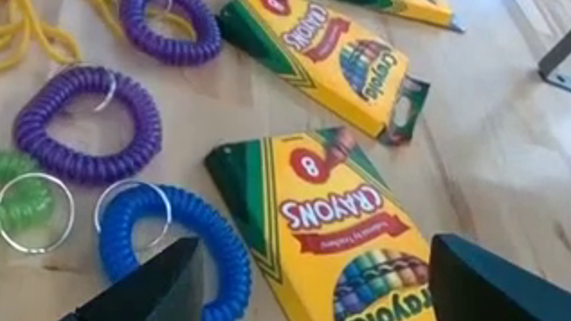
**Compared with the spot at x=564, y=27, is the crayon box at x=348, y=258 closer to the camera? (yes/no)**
Yes.

